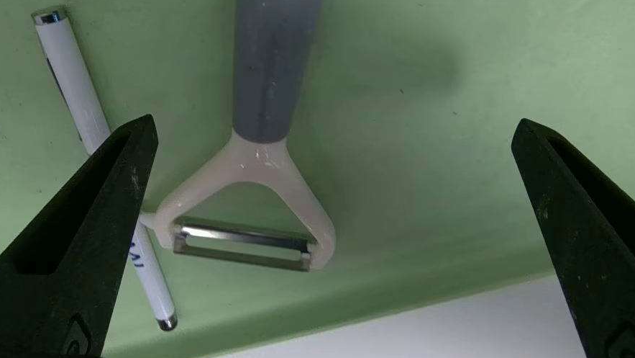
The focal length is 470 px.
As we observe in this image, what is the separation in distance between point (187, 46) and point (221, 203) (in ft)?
0.20

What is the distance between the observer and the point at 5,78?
0.14 meters

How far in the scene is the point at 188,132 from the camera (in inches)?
6.06

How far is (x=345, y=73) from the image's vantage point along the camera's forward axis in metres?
0.14

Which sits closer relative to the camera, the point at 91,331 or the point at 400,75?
the point at 91,331

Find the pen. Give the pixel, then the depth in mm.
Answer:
(74, 73), 136 mm

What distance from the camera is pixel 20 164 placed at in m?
0.16

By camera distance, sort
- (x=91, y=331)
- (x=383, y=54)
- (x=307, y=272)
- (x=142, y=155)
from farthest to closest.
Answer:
(x=307, y=272) > (x=383, y=54) > (x=142, y=155) > (x=91, y=331)

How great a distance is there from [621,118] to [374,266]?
0.325ft

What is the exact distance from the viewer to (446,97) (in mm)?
147

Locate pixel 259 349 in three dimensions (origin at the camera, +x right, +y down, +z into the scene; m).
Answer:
(-0.028, 0.081, 0.225)

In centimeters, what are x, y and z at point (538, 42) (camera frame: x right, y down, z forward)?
(6.5, -4.0, 13.7)

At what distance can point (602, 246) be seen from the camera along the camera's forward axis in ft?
0.28

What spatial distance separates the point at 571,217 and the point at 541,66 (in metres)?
0.07

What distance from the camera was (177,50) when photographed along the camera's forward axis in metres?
0.14

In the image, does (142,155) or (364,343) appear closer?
(142,155)

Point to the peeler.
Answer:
(260, 181)

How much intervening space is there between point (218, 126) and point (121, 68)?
35 millimetres

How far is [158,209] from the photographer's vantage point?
0.538 feet
